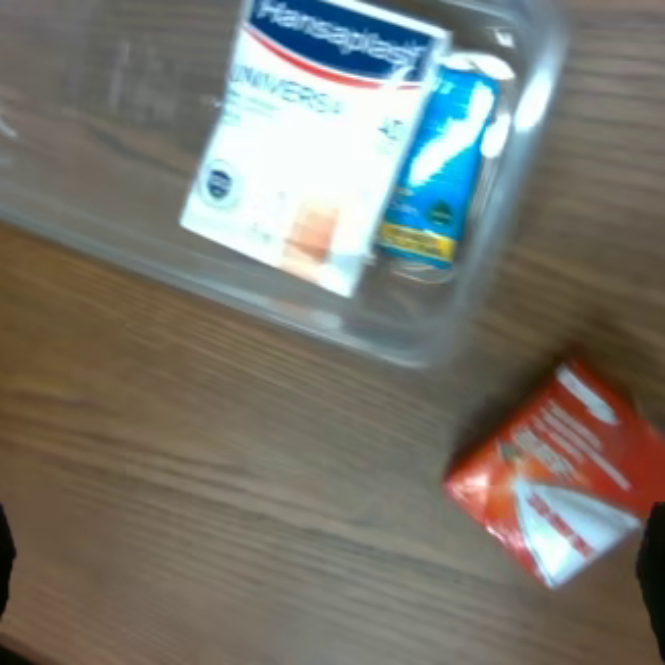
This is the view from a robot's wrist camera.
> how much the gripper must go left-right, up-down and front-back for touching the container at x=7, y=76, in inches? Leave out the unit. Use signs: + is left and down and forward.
(+7.1, -1.1, +12.7)
